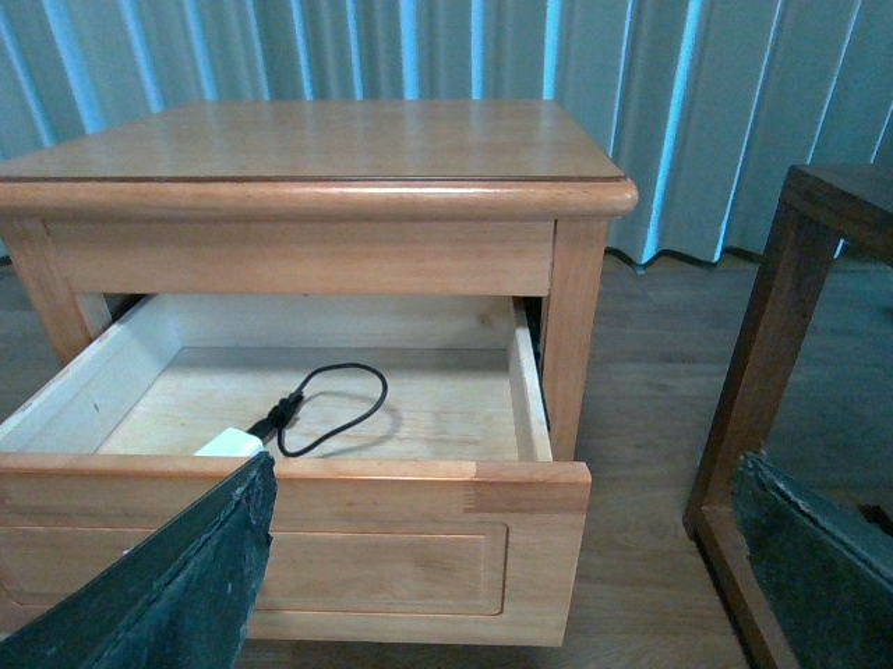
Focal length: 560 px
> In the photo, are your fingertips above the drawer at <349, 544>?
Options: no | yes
yes
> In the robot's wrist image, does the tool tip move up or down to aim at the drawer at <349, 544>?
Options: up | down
down
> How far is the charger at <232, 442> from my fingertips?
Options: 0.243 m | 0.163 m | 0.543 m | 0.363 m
0.363 m
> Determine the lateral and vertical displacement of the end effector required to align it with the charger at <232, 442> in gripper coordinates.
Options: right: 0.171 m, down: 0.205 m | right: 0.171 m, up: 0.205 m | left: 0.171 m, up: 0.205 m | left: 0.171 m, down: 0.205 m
left: 0.171 m, down: 0.205 m
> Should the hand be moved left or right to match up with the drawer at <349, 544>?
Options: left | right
left
